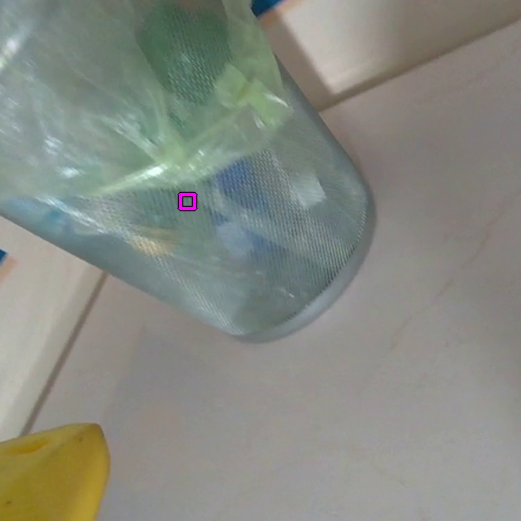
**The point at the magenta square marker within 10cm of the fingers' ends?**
no

